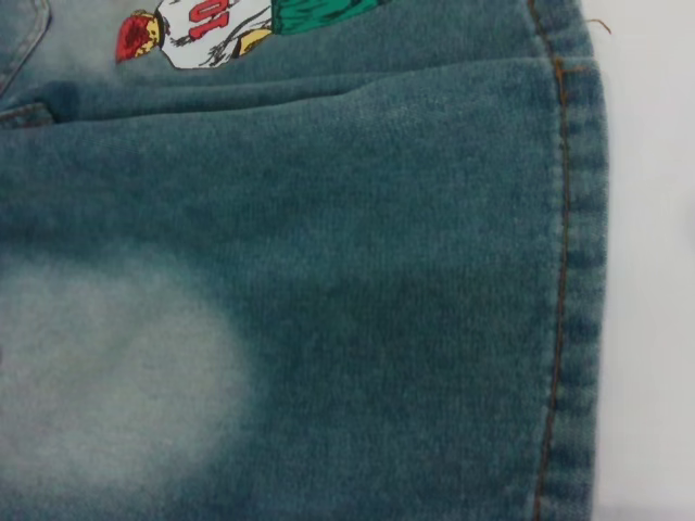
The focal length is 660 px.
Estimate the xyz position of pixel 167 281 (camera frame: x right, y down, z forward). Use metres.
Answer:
(-0.075, 0.008, 0.266)

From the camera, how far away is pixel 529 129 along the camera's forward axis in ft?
0.758

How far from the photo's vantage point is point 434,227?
9.26 inches

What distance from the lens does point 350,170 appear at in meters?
0.246

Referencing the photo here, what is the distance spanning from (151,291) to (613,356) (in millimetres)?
174

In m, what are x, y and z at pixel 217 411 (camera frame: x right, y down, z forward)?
(-0.050, 0.055, 0.241)

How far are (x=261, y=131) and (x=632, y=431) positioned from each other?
16.2 cm

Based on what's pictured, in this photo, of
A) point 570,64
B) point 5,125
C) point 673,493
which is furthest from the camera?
point 5,125

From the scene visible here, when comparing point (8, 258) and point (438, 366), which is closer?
point (438, 366)

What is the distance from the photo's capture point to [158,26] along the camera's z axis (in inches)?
12.45

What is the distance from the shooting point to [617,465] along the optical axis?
0.197 meters

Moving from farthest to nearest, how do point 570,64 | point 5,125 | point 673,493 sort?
point 5,125
point 570,64
point 673,493

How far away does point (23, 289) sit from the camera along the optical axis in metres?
0.289

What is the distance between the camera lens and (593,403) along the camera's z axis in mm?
203

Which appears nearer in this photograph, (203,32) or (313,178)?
(313,178)

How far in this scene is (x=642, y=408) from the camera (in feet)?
0.654

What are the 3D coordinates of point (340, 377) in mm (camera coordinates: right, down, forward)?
(-5, 40, 230)

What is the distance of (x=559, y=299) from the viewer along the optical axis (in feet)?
0.707

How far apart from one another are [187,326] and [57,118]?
0.356 feet

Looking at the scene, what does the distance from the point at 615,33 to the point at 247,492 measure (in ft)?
0.686

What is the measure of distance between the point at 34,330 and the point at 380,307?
0.499 ft

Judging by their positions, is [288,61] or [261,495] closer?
[261,495]

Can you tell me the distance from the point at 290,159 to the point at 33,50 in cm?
18.1
